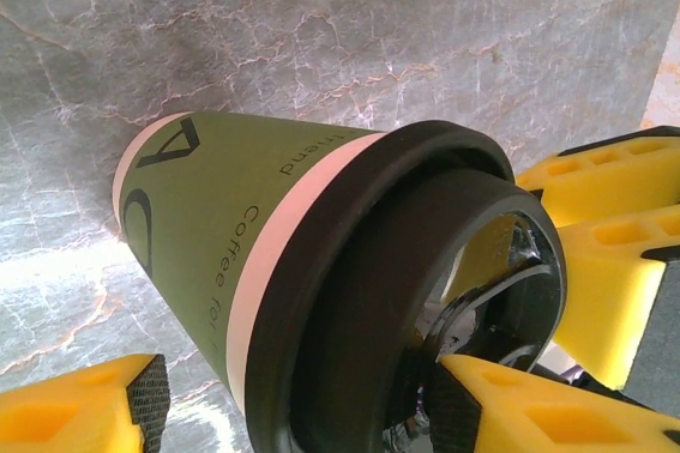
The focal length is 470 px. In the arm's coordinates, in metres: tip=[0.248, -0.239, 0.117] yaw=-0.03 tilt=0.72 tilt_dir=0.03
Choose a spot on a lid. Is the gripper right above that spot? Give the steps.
Lid: at (393, 308)
Spot straight below the gripper: (296, 375)
Offset right in the image ≈ 0.006 m
Offset up in the image ≈ 0.023 m
Image right, in the arm's axes = (cos(yaw), sin(yaw)) = (cos(-0.03), sin(-0.03)) = (1.000, -0.030)
Image up, in the arm's axes = (-sin(yaw), cos(yaw)) = (0.030, 1.000)
Move = offset right * image right + offset up * image up = 0.006 * (1.000, -0.030) + 0.023 * (0.030, 1.000) = (0.007, 0.023) m
New position = tip + move = (0.248, -0.239) + (0.007, 0.023) = (0.255, -0.216) m
Length of the move = sqrt(0.007^2 + 0.023^2) = 0.024 m
Lined up (within 0.02 m)? 0.024 >= 0.02, so no
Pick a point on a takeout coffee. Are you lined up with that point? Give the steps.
Takeout coffee: at (236, 212)
Spot straight below the gripper: (296, 375)
Offset right in the image ≈ 0.002 m
Offset up in the image ≈ 0.028 m
Image right, in the arm's axes = (cos(yaw), sin(yaw)) = (cos(-0.03), sin(-0.03)) = (1.000, -0.030)
Image up, in the arm's axes = (-sin(yaw), cos(yaw)) = (0.030, 1.000)
Move = offset right * image right + offset up * image up = 0.002 * (1.000, -0.030) + 0.028 * (0.030, 1.000) = (0.003, 0.028) m
New position = tip + move = (0.248, -0.239) + (0.003, 0.028) = (0.251, -0.211) m
Length of the move = sqrt(0.003^2 + 0.028^2) = 0.028 m
Lined up (within 0.02 m)? 0.028 >= 0.02, so no
